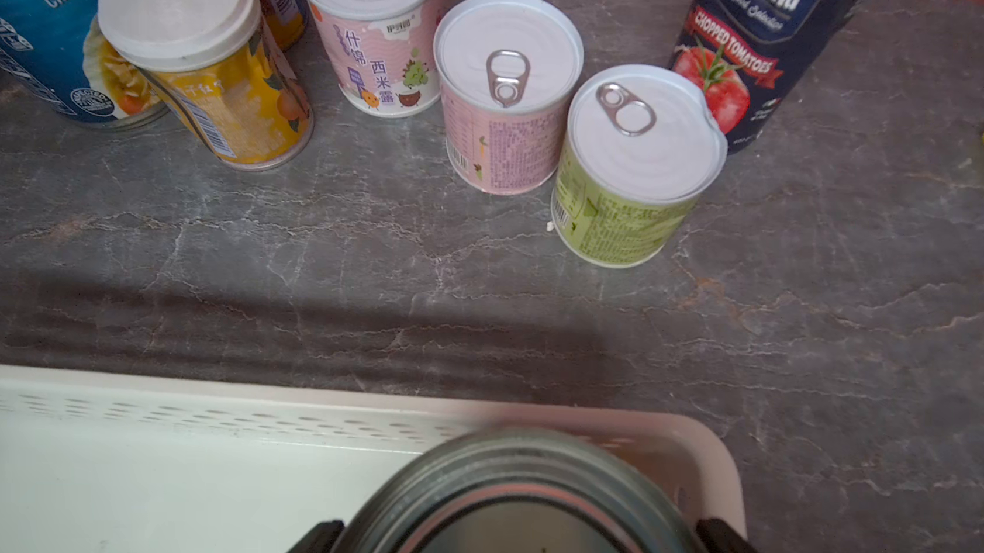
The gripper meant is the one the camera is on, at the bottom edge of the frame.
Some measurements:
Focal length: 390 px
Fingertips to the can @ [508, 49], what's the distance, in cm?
20.6 centimeters

